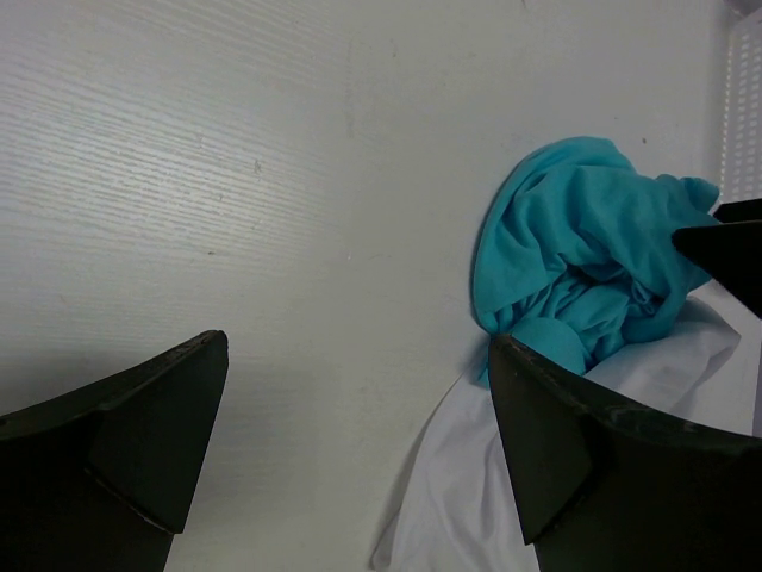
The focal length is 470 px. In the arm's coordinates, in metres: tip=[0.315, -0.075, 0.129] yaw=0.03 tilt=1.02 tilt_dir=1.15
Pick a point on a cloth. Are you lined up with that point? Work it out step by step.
Cloth: at (580, 273)
Spot straight below the gripper: (233, 320)
Offset right in the image ≈ 0.252 m
Offset up in the image ≈ 0.028 m
Image right, in the arm's axes = (cos(yaw), sin(yaw)) = (cos(0.03), sin(0.03)) = (1.000, 0.030)
Image up, in the arm's axes = (-sin(yaw), cos(yaw)) = (-0.030, 1.000)
Move = offset right * image right + offset up * image up = 0.252 * (1.000, 0.030) + 0.028 * (-0.030, 1.000) = (0.251, 0.036) m
Goal = tip + move = (0.315, -0.075) + (0.251, 0.036) = (0.566, -0.039) m
Distance to move = sqrt(0.251^2 + 0.036^2) = 0.254 m
Lined up (within 0.02 m)? 0.254 >= 0.02, so no
